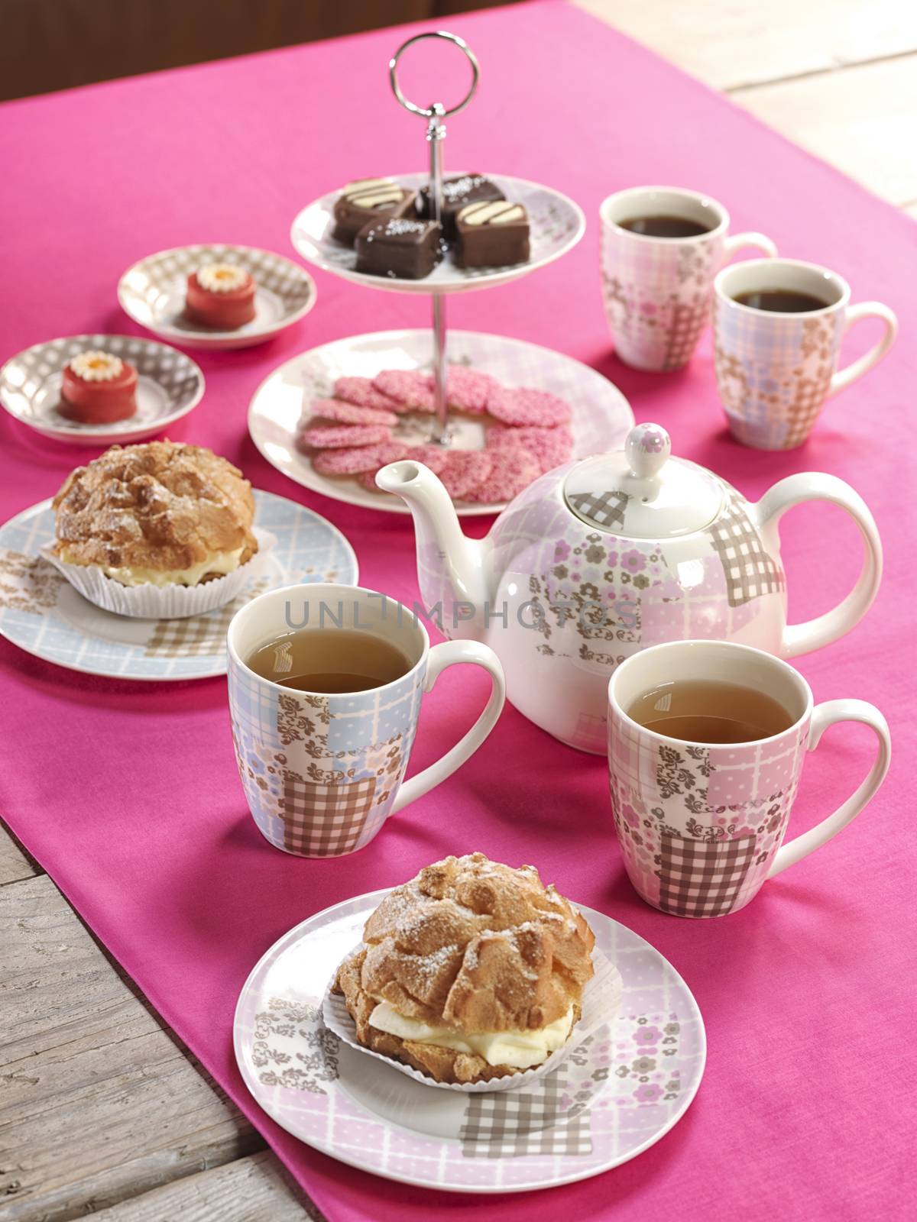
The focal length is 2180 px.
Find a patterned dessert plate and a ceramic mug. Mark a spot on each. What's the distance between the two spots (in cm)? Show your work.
Patterned dessert plate: pixel (468, 1126), depth ≈ 84.8 cm
Ceramic mug: pixel (342, 733), depth ≈ 94.6 cm
Gap across the image ≈ 15.7 cm
Depth gap = 94.6 - 84.8 = 9.8 cm
Distance = √(gap across the image² + depth gap²) = √(15.7² + 9.8²) = 18.5 cm
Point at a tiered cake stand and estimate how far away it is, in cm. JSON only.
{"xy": [432, 345], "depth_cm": 140.1}
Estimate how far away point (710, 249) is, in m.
1.353
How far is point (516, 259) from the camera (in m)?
1.228
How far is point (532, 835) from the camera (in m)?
1.012
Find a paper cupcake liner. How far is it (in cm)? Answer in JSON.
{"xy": [591, 1022], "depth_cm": 88.2}
